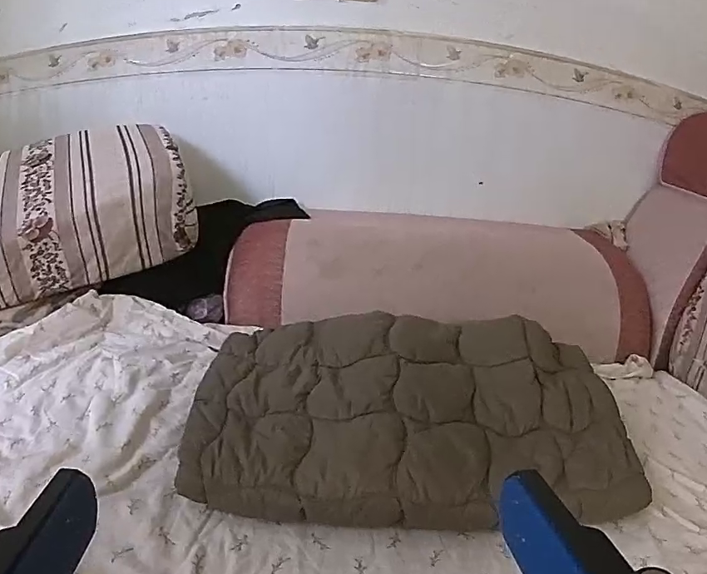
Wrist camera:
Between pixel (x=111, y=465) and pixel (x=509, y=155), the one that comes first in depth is pixel (x=111, y=465).
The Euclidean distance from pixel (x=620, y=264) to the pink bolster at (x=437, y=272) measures 42.2cm.
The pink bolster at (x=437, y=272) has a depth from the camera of 88.3cm.
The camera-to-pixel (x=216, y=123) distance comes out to 104.7cm.
